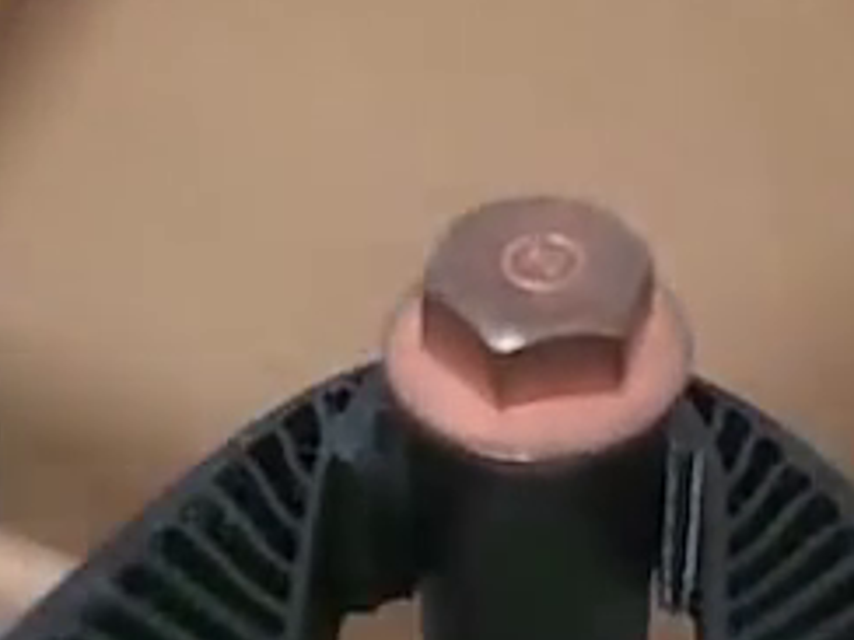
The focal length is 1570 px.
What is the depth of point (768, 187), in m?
0.294
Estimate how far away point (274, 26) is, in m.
0.295
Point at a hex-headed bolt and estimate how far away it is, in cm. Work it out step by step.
Pixel: (540, 285)
Edges: (421, 300), (652, 300)
Apparent span = 652 - 421 = 231 px
True span ≈ 1.7 cm
Depth = focal length × true span / apparent span = 1570 × 1.7 / 231 = 11.6 cm
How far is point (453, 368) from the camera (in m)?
0.114
